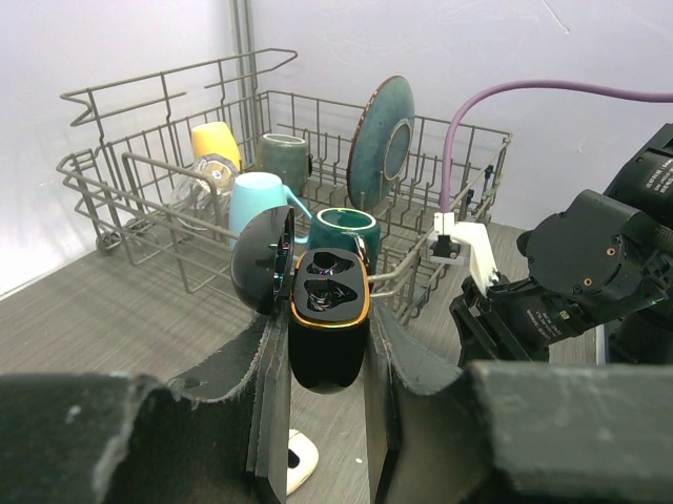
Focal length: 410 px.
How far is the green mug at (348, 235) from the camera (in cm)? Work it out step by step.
True size ≈ 8.2 cm
Endpoints: (311, 221), (379, 247)
Apparent size = sqrt((379 - 311)^2 + (247 - 221)^2) = 73 px
Depth = focal length * true size / apparent size = 410 * 8.2 / 73 = 46.1 cm
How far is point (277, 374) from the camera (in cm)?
9.2
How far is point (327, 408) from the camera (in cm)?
41.0
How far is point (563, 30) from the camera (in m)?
0.60
